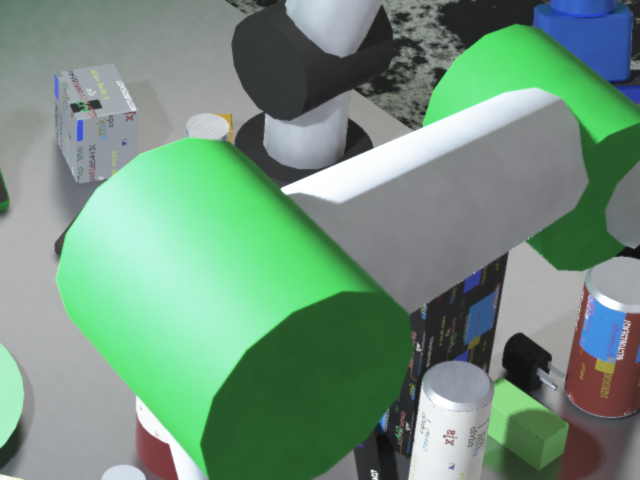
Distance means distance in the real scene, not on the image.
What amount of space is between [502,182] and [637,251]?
1868mm

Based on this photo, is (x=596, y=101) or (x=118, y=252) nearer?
(x=118, y=252)

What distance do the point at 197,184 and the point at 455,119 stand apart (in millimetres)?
307

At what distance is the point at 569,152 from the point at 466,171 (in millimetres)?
154

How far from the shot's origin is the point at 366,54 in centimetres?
188.8

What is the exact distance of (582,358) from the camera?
1.75 meters

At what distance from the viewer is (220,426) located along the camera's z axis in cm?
87.9

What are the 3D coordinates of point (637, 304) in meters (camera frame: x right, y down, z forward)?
(0.246, 0.050, 1.705)

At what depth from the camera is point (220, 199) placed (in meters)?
0.91

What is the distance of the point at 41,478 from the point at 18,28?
605 mm

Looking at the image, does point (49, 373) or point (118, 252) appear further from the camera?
point (49, 373)

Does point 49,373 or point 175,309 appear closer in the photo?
point 175,309

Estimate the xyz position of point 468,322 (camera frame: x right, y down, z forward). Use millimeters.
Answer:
(114, 63, 1686)

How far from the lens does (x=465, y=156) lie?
1.13 meters

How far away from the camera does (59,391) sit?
1759mm

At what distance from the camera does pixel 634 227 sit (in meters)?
1.32

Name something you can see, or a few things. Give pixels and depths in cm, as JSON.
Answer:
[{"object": "charger", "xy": [529, 362], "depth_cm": 178.2}, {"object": "box", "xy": [95, 121], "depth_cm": 192.5}]

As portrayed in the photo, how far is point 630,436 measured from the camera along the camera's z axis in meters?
1.77
